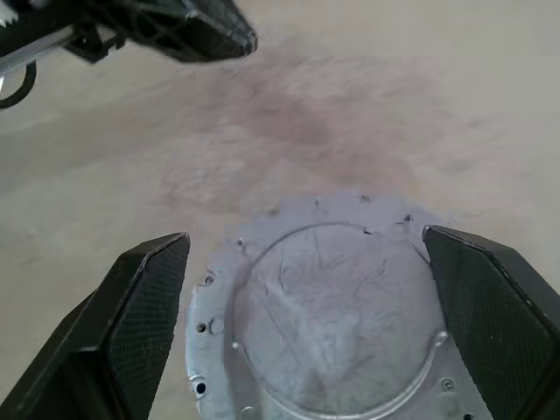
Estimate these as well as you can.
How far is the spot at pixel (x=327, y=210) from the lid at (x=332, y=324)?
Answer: around 4 centimeters
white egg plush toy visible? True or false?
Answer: false
